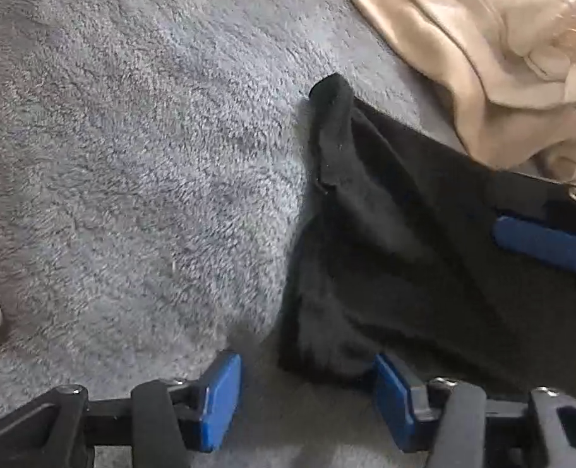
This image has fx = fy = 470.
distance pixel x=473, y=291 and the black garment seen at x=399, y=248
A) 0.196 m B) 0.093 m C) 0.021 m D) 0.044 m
D) 0.044 m
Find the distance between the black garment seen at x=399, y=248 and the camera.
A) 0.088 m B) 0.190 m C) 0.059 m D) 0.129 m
B) 0.190 m
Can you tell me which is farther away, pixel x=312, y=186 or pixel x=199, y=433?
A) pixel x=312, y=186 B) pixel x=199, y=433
A) pixel x=312, y=186
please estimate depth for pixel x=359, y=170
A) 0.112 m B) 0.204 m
B) 0.204 m
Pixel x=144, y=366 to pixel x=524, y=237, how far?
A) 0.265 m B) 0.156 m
B) 0.156 m
